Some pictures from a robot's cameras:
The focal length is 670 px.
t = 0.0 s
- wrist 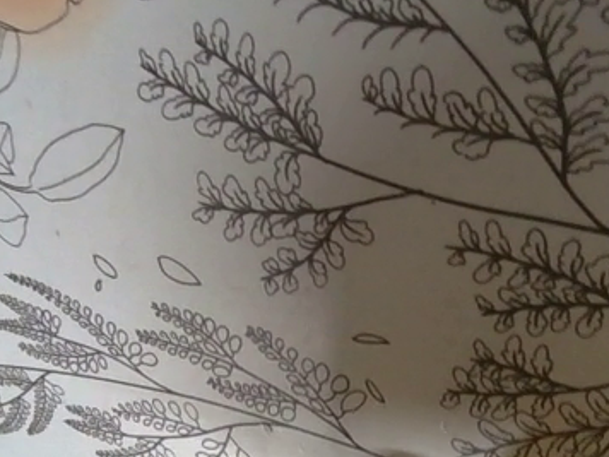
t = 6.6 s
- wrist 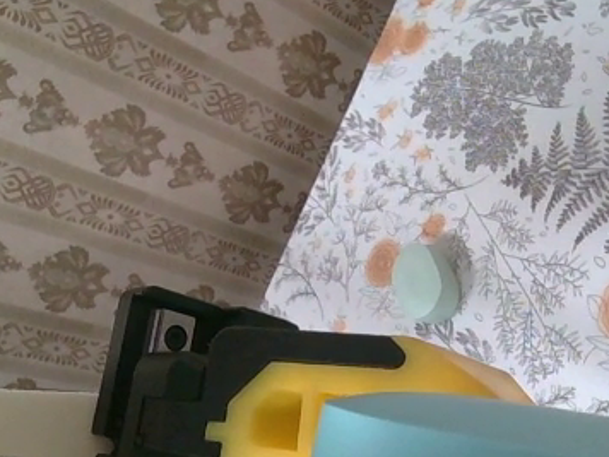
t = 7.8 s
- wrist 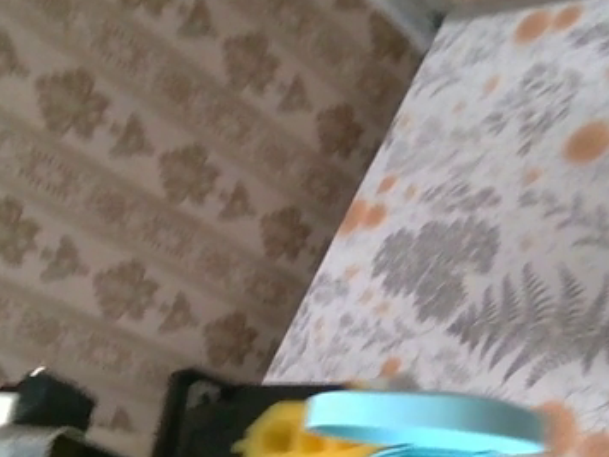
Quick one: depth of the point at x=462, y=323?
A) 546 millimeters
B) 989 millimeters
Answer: A
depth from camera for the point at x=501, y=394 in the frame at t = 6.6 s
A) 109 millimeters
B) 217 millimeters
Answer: A
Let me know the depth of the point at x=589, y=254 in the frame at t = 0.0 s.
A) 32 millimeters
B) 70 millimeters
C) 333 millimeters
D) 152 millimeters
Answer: B
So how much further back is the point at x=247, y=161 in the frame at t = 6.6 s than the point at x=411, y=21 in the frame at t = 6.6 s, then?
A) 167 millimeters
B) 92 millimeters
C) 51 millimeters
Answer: B
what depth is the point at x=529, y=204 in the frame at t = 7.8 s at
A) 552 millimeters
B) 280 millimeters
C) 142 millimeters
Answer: A
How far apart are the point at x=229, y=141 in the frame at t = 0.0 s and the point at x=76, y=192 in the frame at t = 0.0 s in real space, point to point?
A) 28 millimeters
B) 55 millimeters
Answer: A
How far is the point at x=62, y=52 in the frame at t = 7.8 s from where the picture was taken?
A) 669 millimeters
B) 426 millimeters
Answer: A
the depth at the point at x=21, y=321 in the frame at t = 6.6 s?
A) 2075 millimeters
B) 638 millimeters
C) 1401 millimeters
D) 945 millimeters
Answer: B
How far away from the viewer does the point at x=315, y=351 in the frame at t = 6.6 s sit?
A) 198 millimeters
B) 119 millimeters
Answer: B
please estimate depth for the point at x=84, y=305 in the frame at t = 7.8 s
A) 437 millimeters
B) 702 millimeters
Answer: B
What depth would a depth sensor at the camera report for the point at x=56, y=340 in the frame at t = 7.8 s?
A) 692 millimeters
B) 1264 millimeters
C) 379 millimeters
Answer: A
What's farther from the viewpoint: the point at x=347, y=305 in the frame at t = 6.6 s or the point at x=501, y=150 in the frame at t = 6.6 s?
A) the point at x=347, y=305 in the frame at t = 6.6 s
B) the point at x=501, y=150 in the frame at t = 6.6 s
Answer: A
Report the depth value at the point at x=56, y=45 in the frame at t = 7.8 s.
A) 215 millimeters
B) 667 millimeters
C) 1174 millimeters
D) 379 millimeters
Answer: B
